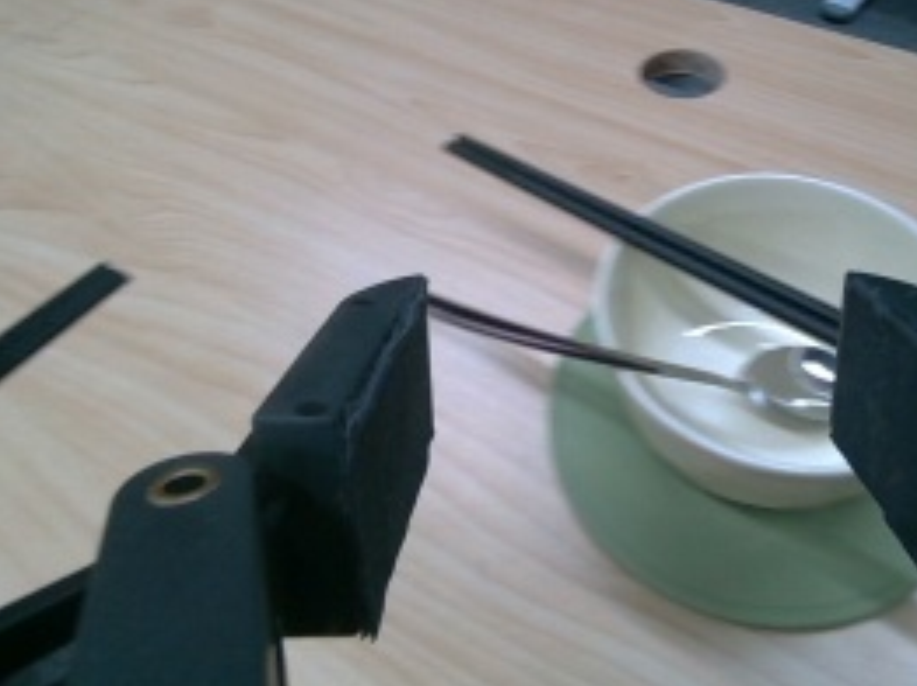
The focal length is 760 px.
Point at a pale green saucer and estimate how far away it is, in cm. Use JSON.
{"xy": [775, 568], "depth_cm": 25.3}
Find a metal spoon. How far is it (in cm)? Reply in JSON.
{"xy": [785, 379], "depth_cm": 27.5}
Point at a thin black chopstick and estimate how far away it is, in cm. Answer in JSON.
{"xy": [768, 295], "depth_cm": 25.6}
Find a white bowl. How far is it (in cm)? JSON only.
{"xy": [803, 229], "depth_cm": 28.7}
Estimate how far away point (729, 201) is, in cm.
28.4
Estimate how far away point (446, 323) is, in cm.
33.1
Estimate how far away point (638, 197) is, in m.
0.378
